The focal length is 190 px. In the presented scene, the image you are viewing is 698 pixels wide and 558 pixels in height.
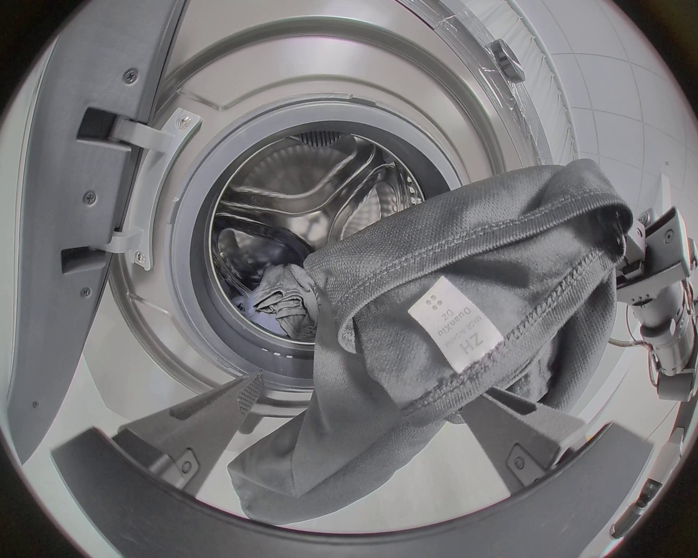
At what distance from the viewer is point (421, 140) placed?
0.130m

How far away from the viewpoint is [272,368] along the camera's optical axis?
0.707ft

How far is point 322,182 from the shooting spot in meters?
0.382

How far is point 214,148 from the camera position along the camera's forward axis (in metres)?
0.095

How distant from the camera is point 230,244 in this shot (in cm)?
39.4

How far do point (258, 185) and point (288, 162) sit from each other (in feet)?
0.261

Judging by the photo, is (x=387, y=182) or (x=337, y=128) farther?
(x=387, y=182)

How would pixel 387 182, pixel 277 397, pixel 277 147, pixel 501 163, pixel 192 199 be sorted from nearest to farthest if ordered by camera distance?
pixel 192 199
pixel 501 163
pixel 277 397
pixel 277 147
pixel 387 182

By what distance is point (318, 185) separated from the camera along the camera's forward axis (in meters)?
0.381

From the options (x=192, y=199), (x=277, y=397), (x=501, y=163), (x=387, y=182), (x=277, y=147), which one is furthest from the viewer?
(x=387, y=182)

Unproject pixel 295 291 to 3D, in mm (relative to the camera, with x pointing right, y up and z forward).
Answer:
(-89, -21, 315)

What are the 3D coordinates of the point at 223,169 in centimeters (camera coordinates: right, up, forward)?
(-8.6, 7.6, 10.4)

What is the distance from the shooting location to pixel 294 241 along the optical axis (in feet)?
1.382

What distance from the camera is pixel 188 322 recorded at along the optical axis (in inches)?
5.63

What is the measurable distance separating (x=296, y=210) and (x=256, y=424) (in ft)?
1.342

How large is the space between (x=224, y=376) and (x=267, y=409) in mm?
91

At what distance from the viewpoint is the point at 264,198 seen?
0.361m

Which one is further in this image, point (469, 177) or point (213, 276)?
point (213, 276)

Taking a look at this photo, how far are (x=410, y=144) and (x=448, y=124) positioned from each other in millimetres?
57

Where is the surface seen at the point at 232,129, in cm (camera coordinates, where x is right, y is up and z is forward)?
(-7.8, 10.2, 9.4)

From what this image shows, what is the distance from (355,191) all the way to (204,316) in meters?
0.391
